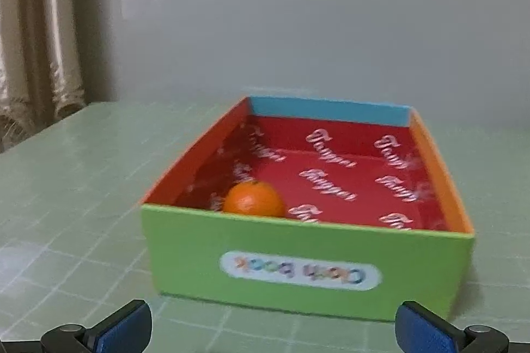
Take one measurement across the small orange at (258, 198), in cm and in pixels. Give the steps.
Real span ≈ 3.6 cm
Opposite edges: (226, 196), (283, 200)
Span in pixels = √((283 - 226)² + (200 - 196)²) = 57 px
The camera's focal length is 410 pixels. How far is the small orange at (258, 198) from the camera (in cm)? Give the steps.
Distance from the camera = focal length · real span / span in pixels = 410 · 3.6 / 57 = 25.9 cm
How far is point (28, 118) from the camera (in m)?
0.594
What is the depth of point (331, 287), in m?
0.196
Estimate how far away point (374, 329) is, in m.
0.198
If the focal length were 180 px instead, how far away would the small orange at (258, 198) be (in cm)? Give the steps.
Distance from the camera = focal length · real span / span in pixels = 180 · 3.6 / 57 = 11.4 cm
